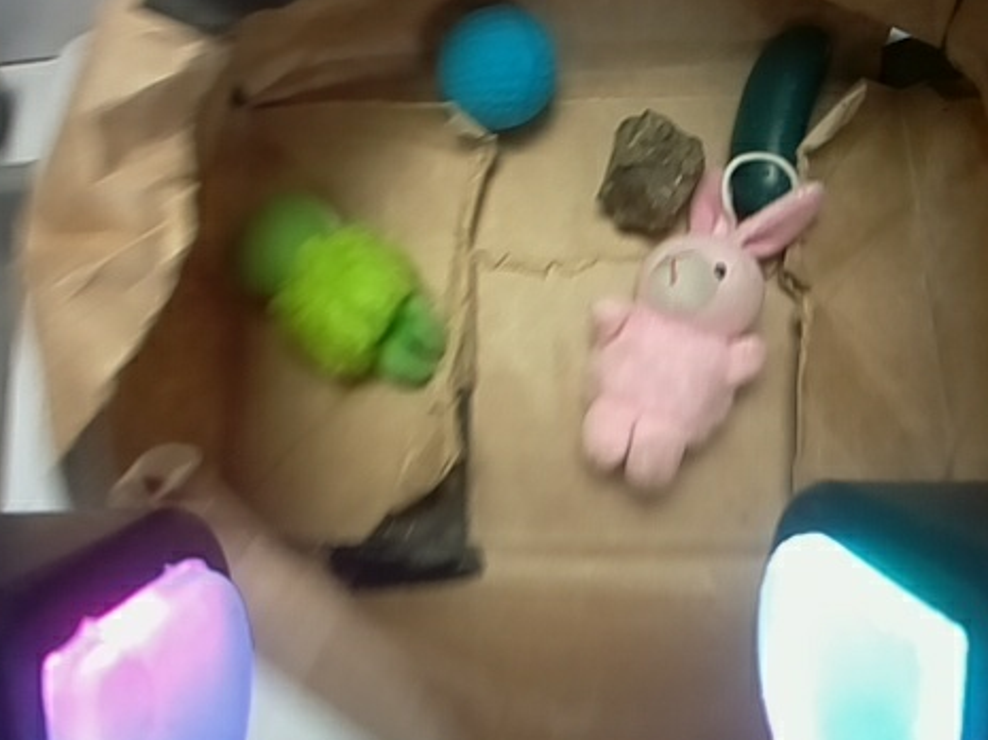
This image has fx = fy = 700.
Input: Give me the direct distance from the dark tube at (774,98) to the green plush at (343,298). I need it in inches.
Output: Approximately 6.1 inches.
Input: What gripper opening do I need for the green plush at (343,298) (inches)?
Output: Approximately 1.8 inches.
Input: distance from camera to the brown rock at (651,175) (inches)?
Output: Approximately 8.8 inches.
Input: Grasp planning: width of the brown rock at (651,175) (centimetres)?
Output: Approximately 2.9 centimetres.
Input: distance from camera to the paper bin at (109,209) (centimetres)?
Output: Approximately 15.3 centimetres.
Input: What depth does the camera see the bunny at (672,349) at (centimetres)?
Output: Approximately 20.4 centimetres.
